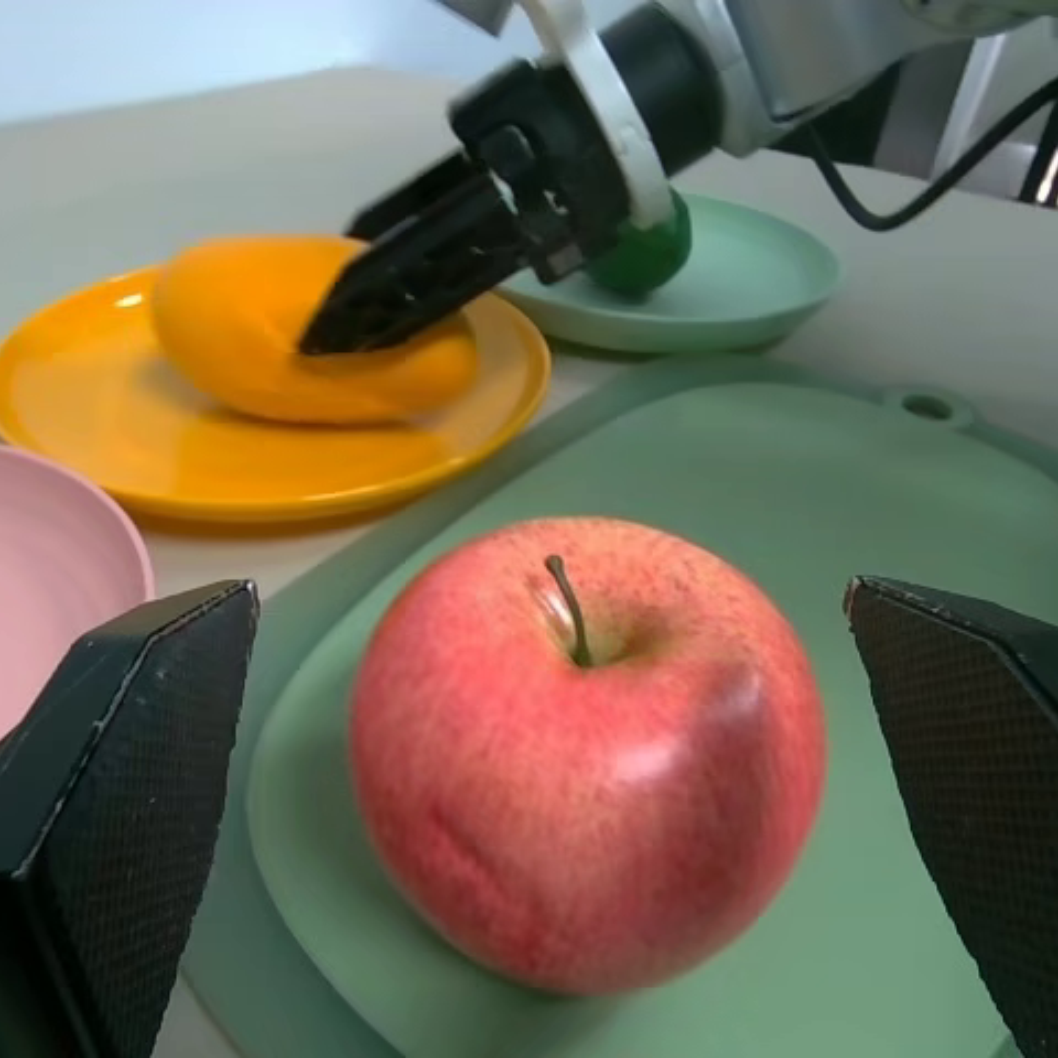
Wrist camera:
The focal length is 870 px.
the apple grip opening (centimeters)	6.8
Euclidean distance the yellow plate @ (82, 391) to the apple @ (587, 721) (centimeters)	25.1
